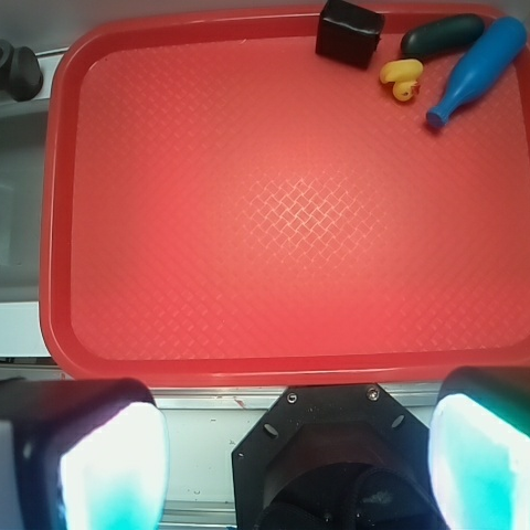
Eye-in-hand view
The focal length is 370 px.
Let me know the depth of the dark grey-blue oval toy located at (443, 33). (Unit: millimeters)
283 mm.
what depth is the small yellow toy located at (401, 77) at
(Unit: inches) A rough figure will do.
11 in.
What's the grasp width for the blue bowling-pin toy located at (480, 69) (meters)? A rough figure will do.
0.03 m.
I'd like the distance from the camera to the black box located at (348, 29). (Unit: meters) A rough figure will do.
0.27 m.
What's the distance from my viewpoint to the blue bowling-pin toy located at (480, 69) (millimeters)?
273 mm.
